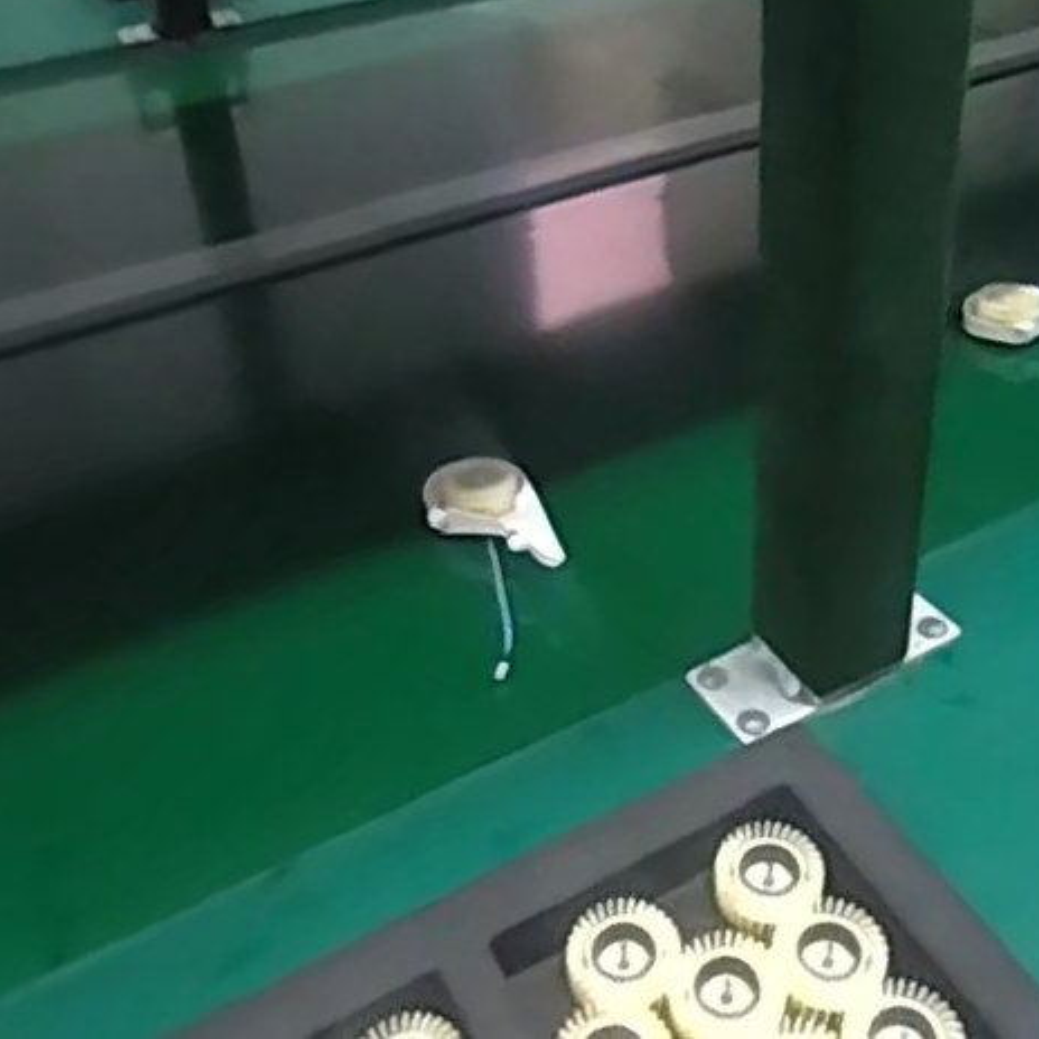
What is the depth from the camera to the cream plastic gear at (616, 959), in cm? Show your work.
Opposite edges: (563, 953), (682, 953)
Physical span across the view ≈ 3.3 cm
Apparent span = 682 − 563 = 119 px
Focal length ≈ 1310 px
Depth = focal length × physical span / apparent span = 1310 × 3.3 / 119 = 36.3 cm
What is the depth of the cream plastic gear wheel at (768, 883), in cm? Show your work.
Opposite edges: (767, 819), (767, 934)
Physical span across the view ≈ 3.4 cm
Apparent span = 934 − 819 = 115 px
Depth = focal length × physical span / apparent span = 1310 × 3.4 / 115 = 38.7 cm
